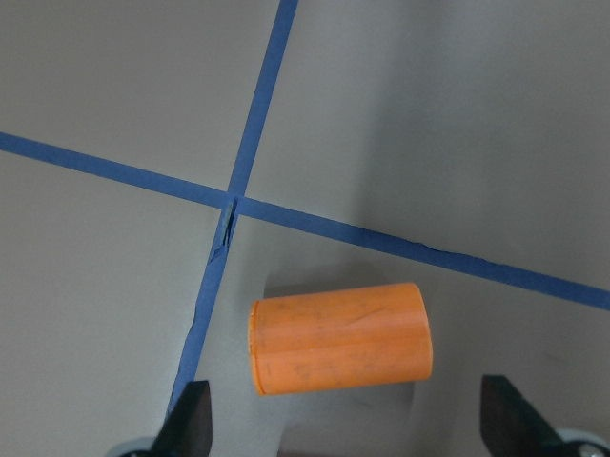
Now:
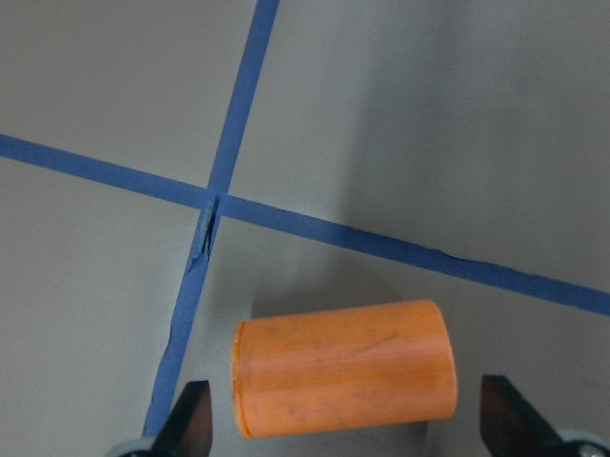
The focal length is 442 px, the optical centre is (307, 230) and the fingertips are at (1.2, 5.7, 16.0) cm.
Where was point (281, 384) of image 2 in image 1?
[289, 346]
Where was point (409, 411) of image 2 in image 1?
[394, 371]
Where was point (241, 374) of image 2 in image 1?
[257, 339]
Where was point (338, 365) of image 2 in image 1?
[335, 331]
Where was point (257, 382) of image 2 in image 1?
[270, 345]
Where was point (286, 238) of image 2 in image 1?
[295, 234]
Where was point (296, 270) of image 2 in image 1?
[304, 261]
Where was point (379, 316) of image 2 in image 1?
[369, 294]
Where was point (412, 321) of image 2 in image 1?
[396, 297]
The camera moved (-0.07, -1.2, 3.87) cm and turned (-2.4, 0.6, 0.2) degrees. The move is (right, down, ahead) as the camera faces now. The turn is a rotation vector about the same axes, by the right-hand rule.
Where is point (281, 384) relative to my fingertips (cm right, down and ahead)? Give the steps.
Same point in image 1: (289, 346)
Lens distortion: small
Corrected for the turn = (289, 346) rotated by (2.4, -0.6, -0.2) degrees = (285, 327)
Shift in y = 327 - 384 = -57 px
Pixels from centre = 327 - 230 = 97 px
Depth = (focal length × move down - pixels from centre × move ahead) / shift = (442 × (-1.2) - 97 × 3.87) / (-57) = (-530.4 - 375.39) / (-57) = -905.79 / (-57) = 15.9 cm
Right of the camera = (x - centre x) × depth / focal length = (281 - 307) × 15.9 / 442 = -0.9 cm
Down from the camera = (y - centre y) × depth / focal length = (384 - 230) × 15.9 / 442 = 5.5 cm
From the fingertips = (right, down, depth) - fingertips = (-0.9, 5.5, 15.9) - (1.2, 5.7, 16.0) = (-2.1, -0.2, -0.1) cm
Between the fingers? maybe
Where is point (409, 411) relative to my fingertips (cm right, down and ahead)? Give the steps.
Same point in image 1: (394, 371)
Lens distortion: small
Corrected for the turn = (394, 371) rotated by (2.4, -0.6, -0.2) degrees = (389, 350)
Shift in y = 350 - 411 = -61 px
Pixels from centre = 350 - 230 = 120 px
Depth = (focal length × move down - pixels from centre × move ahead) / shift = (442 × (-1.2) - 120 × 3.87) / (-61) = (-530.4 - 464.4) / (-61) = -994.8 / (-61) = 16.3 cm
Right of the camera = (x - centre x) × depth / focal length = (409 - 307) × 16.3 / 442 = 3.8 cm
Down from the camera = (y - centre y) × depth / focal length = (411 - 230) × 16.3 / 442 = 6.7 cm
From the fingertips = (right, down, depth) - fingertips = (3.8, 6.7, 16.3) - (1.2, 5.7, 16.0) = (2.6, 1.0, 0.3) cm
Between the fingers? maybe
